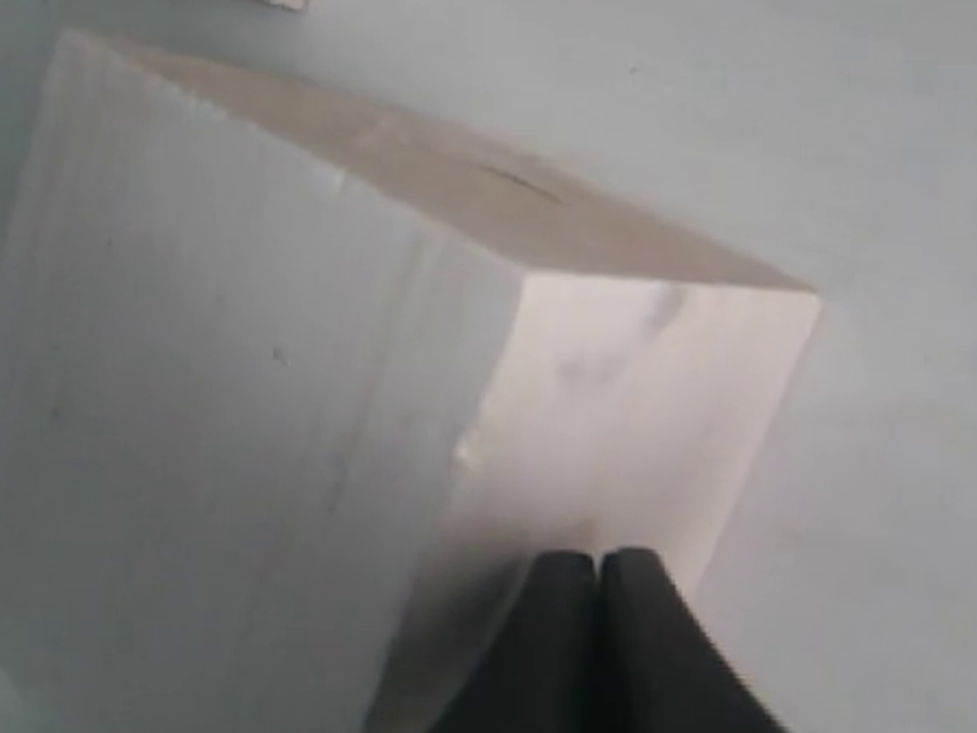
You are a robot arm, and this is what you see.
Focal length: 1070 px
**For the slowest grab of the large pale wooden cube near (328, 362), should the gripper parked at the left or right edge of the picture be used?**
Right

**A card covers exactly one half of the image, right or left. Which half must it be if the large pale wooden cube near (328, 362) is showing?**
Right

